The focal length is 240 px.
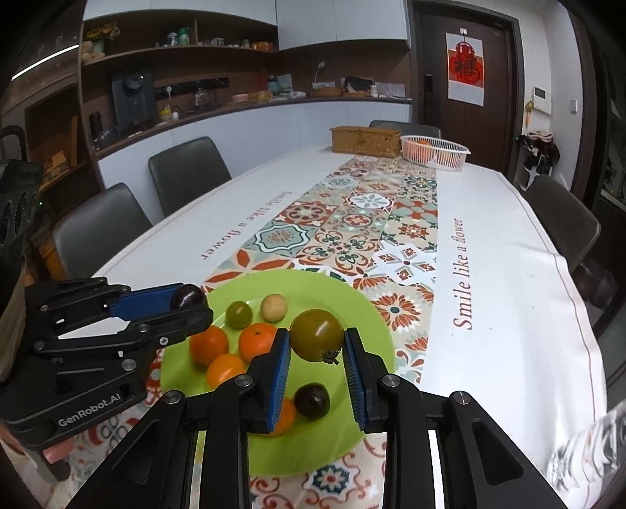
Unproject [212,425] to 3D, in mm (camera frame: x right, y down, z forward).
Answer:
(-30, 45, 55)

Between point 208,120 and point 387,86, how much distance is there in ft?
4.53

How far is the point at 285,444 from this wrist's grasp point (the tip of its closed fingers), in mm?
94

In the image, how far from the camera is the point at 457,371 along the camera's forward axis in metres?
0.19

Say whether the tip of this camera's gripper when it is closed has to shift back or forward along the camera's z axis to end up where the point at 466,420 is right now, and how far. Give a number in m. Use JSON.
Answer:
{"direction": "back", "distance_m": 0.077}

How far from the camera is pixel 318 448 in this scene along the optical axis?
0.14 meters

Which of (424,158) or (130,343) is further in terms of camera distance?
(424,158)

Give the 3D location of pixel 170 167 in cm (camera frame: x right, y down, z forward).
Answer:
(-62.7, -44.0, 83.3)

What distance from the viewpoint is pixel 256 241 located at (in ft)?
1.24

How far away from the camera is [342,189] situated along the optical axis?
0.53 metres

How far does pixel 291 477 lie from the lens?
0.13 m

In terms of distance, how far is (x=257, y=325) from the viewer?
8.02 inches

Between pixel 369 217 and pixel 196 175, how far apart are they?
0.88 metres

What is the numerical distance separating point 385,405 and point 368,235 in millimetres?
324

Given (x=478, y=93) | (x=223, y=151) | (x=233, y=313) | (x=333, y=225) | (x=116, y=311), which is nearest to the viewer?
(x=116, y=311)

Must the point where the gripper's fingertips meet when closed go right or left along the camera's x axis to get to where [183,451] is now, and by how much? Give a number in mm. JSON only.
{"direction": "left", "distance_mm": 42}

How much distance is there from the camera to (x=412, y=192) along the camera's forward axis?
51.3cm

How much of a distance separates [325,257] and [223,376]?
20.9 centimetres

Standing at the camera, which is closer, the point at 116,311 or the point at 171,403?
the point at 171,403

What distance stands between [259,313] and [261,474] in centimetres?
16.5

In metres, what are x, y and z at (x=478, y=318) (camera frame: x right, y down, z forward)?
(0.186, 0.056, 0.229)

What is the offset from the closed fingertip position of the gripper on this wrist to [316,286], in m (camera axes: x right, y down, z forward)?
(-0.001, -0.018, 0.134)

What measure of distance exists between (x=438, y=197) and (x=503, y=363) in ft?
1.37

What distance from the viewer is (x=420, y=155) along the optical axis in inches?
26.88

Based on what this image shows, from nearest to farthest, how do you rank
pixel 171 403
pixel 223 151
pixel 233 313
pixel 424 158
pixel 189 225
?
pixel 171 403, pixel 233 313, pixel 189 225, pixel 424 158, pixel 223 151

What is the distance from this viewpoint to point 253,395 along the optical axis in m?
0.07

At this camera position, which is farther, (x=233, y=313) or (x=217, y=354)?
(x=233, y=313)
